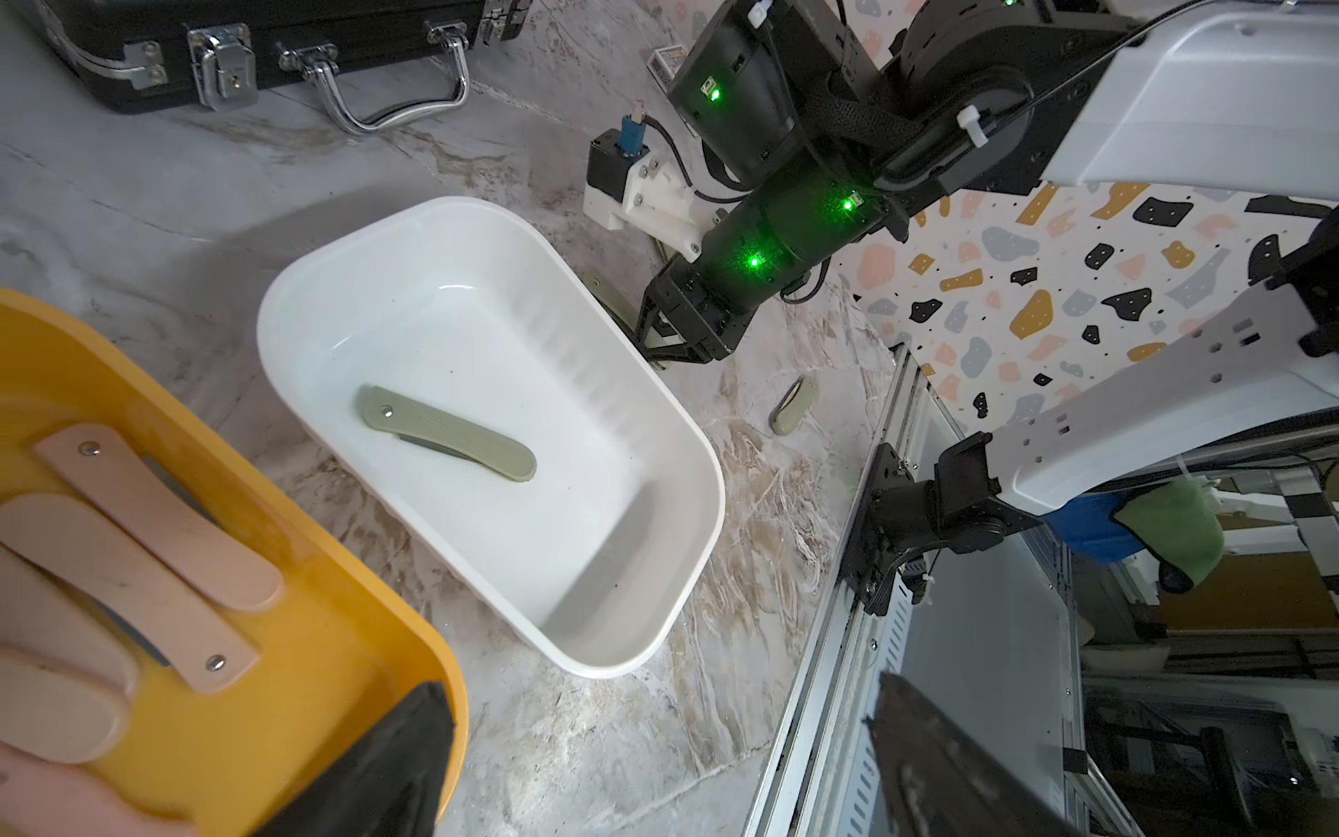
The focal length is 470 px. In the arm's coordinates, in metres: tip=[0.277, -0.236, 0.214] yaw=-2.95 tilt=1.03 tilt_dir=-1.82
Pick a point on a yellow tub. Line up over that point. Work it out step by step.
Yellow tub: at (348, 616)
Going straight down, the gripper lands at: (439, 677)
Gap right in the picture ≈ -0.048 m
Gap up in the picture ≈ 0.026 m
Picture right, in the arm's axes = (cos(yaw), sin(yaw)) = (cos(-2.95), sin(-2.95)) = (-0.982, -0.190)
Picture up, in the arm's axes = (-sin(yaw), cos(yaw)) = (0.190, -0.982)
Move = gap right · picture right + gap up · picture up = -0.048 · (-0.982, -0.190) + 0.026 · (0.190, -0.982) = (0.052, -0.016) m
New position = tip + move = (0.277, -0.236) + (0.052, -0.016) = (0.329, -0.252) m
Length of the move = √(0.052² + (-0.016)²) = 0.054 m
Lined up before moving (within 0.02 m)? 0.054 ≥ 0.02, so no
